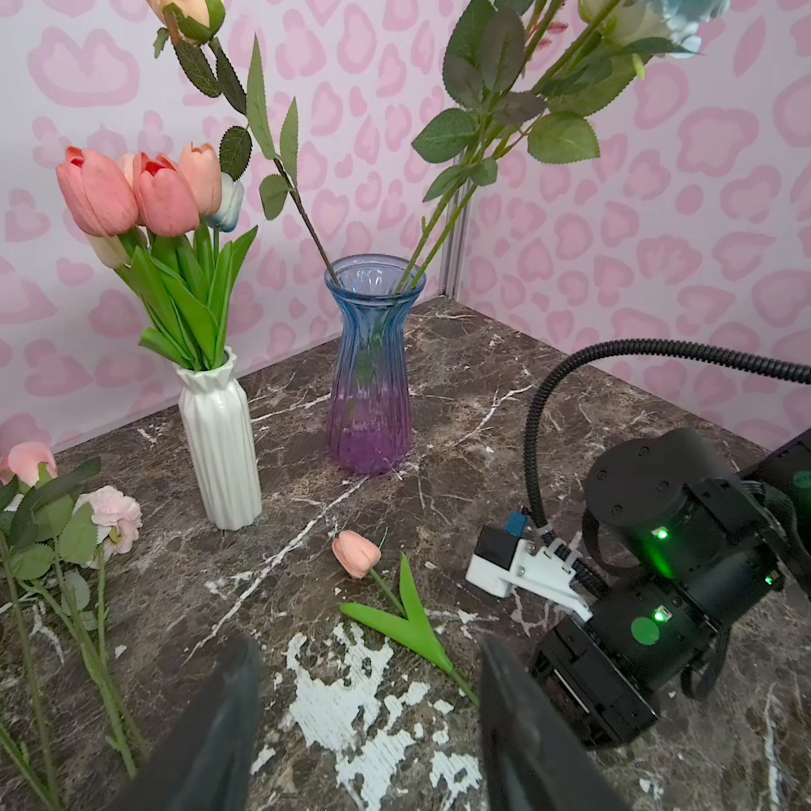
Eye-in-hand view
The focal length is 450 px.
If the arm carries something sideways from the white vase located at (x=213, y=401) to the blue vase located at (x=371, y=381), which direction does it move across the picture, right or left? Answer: right
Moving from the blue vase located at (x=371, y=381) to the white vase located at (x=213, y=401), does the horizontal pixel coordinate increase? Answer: no
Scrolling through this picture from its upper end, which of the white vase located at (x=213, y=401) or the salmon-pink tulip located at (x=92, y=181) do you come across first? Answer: the salmon-pink tulip
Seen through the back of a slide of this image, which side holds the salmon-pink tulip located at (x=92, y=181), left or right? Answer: right
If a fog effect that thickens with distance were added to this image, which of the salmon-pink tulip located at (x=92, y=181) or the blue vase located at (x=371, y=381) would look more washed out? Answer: the blue vase
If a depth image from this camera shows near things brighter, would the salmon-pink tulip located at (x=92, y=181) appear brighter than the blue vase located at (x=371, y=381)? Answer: yes
